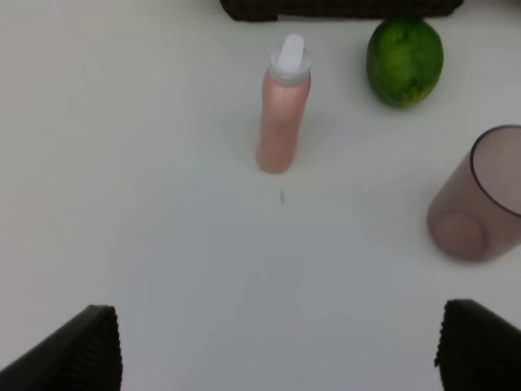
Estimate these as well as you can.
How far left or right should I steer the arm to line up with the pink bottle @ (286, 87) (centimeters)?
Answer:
1.2 centimeters to the right
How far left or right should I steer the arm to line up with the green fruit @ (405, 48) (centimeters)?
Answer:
11.0 centimeters to the right
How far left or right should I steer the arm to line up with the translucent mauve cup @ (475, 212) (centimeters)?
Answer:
12.7 centimeters to the right
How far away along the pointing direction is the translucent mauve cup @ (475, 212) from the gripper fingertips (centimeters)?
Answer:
17.5 centimeters
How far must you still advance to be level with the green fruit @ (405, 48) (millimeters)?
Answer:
305 millimeters
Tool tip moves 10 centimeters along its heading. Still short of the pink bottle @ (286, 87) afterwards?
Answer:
yes
